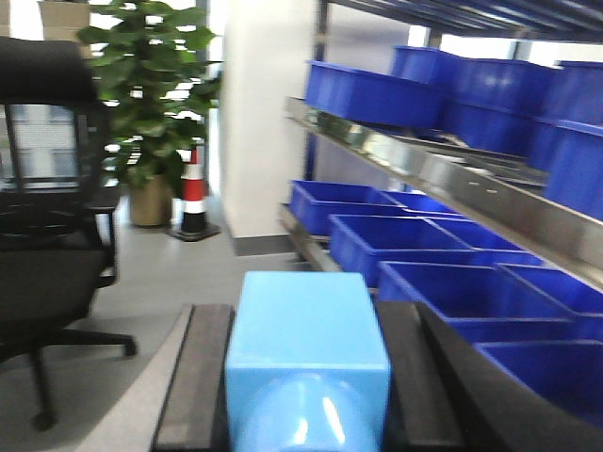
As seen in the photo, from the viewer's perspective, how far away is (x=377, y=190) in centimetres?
216.3

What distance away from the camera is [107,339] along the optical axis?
67.82 inches

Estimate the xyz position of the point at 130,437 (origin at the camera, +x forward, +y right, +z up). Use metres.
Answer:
(0.072, -0.026, -0.035)

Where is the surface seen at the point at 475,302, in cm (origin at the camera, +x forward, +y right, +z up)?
(155.2, 57.4, -30.4)

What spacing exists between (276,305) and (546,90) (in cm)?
162.1

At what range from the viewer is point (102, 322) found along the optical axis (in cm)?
201.7

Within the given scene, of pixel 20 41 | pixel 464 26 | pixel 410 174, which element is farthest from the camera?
pixel 464 26

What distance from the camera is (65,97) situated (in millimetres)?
1661

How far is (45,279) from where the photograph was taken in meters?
1.491

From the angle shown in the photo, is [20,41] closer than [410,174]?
No

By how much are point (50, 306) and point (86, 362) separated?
0.544 meters

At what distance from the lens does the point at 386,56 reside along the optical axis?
224.3 cm

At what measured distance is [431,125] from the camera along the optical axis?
1.722 m

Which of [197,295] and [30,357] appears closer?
[30,357]

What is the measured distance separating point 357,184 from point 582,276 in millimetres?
1597

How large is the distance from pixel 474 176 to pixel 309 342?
1010 millimetres

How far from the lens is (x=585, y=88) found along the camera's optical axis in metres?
1.239

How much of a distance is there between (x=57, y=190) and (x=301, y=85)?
1.121 metres

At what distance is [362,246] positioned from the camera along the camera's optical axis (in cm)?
156.9

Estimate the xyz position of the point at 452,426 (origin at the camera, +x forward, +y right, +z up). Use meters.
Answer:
(0.080, 0.026, -0.037)

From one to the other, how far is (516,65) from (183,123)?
1.611 meters

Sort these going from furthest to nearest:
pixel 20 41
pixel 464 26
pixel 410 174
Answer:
1. pixel 464 26
2. pixel 20 41
3. pixel 410 174

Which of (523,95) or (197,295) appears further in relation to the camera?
(197,295)
